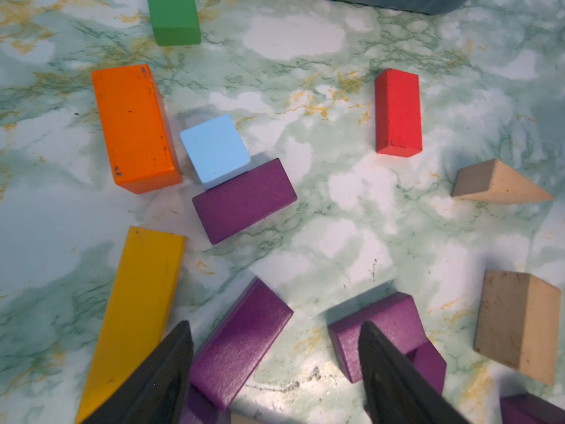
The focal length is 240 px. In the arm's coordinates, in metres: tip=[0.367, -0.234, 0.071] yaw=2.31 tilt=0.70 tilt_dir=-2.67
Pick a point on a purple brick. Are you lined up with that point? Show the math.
Purple brick: pixel (239, 345)
Spot straight below the gripper: (254, 307)
Offset right in the image ≈ -0.008 m
Offset up in the image ≈ -0.018 m
Image right, in the arm's axes = (cos(yaw), sin(yaw)) = (cos(2.31), sin(2.31)) = (-0.674, 0.739)
Image up, in the arm's axes = (-sin(yaw), cos(yaw)) = (-0.739, -0.674)
Move = offset right × image right + offset up × image up = -0.008 × (-0.674, 0.739) + (-0.018) × (-0.739, -0.674) = (0.019, 0.006) m
New position = tip + move = (0.367, -0.234) + (0.019, 0.006) = (0.386, -0.228) m
Distance to move = √(0.019² + 0.006²) = 0.01992 m
Lined up (within 0.02 m)? 0.01992 < 0.02, so yes
